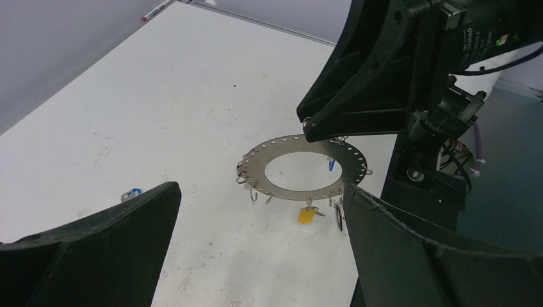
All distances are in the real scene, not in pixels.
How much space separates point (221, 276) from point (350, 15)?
1.209ft

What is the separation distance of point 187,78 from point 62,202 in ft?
1.140

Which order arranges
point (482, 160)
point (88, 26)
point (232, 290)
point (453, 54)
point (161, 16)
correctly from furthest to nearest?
1. point (161, 16)
2. point (88, 26)
3. point (482, 160)
4. point (232, 290)
5. point (453, 54)

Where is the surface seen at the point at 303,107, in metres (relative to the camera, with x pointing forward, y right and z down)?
(0.244, 0.030, -0.043)

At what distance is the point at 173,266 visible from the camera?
1.345 feet

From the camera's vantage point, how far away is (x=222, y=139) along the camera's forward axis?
21.30 inches

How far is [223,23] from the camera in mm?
759

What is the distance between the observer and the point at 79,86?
613 mm

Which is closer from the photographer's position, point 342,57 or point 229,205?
point 342,57

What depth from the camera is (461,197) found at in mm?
481

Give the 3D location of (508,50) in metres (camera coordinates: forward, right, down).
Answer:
(0.190, 0.166, -0.074)

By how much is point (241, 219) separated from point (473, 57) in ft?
1.201

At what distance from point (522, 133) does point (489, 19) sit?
559 mm

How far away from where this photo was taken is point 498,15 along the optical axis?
0.171 meters

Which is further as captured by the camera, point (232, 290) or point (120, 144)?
point (120, 144)

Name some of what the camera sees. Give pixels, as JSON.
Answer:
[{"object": "keyring", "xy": [253, 167]}]

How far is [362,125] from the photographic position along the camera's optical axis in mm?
226

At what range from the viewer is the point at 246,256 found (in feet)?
1.382
